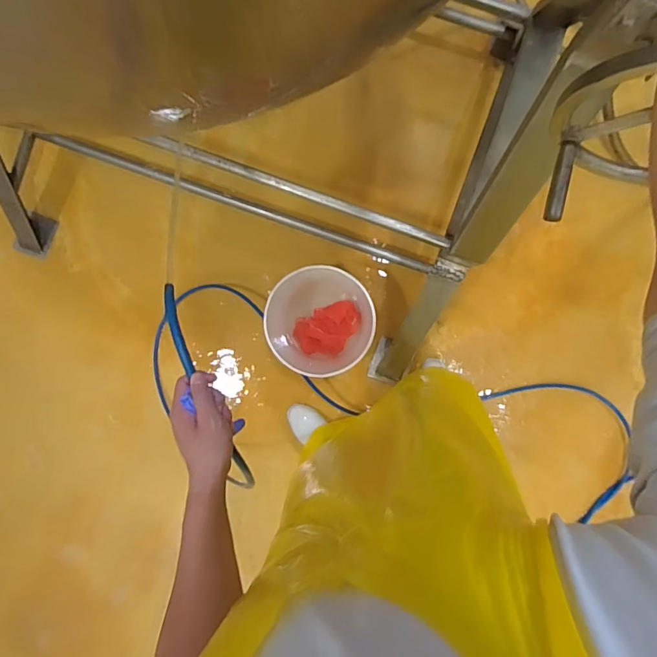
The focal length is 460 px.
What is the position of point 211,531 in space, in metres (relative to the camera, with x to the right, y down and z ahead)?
(-0.131, 0.227, 0.511)

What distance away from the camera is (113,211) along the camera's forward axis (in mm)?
1458

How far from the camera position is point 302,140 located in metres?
1.490

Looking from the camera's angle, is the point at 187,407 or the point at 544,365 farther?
the point at 544,365

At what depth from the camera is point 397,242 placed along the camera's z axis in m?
1.428

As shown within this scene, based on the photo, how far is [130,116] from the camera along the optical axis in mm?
600

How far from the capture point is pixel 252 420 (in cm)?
145.8

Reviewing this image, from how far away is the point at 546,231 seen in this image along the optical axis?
144.9 cm

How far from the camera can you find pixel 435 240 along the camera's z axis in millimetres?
962

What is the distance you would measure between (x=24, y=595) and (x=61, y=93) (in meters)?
2.025

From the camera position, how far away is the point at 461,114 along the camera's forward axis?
4.825 ft

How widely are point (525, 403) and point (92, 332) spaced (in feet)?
4.674

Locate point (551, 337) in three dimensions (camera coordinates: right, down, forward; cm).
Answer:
(68.6, 2.9, 140.0)

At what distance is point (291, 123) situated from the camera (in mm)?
1463

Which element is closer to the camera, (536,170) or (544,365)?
(536,170)

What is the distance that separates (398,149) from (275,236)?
510 mm

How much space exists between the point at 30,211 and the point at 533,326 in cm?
163.1

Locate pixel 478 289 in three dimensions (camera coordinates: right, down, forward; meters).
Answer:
(0.479, -0.125, 1.459)

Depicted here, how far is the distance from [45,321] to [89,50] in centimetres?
129.5

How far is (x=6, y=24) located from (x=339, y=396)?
121.8 cm

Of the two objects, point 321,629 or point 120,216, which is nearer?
point 321,629

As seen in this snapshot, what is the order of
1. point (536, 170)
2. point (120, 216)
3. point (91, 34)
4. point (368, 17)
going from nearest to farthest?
1. point (91, 34)
2. point (368, 17)
3. point (536, 170)
4. point (120, 216)

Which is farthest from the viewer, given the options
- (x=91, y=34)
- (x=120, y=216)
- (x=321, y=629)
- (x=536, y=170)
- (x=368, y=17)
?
(x=120, y=216)
